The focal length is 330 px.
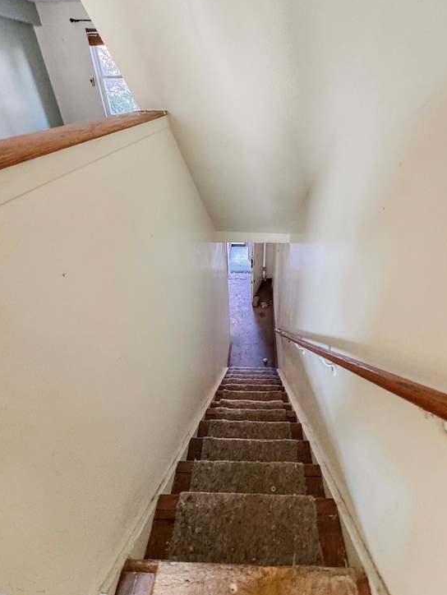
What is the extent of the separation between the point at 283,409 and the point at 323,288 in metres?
1.37

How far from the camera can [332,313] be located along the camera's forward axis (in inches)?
61.5

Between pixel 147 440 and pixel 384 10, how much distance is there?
159 cm

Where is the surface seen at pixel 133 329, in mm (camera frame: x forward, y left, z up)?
(1184, 327, -113)

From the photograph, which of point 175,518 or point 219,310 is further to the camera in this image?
point 219,310

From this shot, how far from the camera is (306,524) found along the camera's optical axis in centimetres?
132

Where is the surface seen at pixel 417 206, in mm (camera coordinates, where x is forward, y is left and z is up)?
(770, -458, 216)

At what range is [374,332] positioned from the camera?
3.34 feet

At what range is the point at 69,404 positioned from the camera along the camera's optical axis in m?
0.78

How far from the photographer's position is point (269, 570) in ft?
3.62

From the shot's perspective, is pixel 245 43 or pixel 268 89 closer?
pixel 245 43

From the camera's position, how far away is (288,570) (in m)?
1.10

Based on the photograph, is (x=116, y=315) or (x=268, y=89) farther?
(x=268, y=89)

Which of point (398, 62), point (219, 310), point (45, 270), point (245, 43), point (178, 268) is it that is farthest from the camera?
point (219, 310)

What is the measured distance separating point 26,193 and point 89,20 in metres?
2.31

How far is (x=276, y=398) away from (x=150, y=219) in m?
2.51

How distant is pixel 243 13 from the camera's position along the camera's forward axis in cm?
106

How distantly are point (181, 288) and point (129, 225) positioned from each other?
872 millimetres

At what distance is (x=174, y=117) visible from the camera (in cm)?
156

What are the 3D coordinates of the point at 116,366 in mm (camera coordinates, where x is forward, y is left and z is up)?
(1042, 342, -220)

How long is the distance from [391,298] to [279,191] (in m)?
1.68

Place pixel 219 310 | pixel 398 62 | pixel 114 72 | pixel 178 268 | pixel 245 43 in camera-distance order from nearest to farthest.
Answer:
pixel 398 62
pixel 245 43
pixel 178 268
pixel 114 72
pixel 219 310

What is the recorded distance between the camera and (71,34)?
218cm
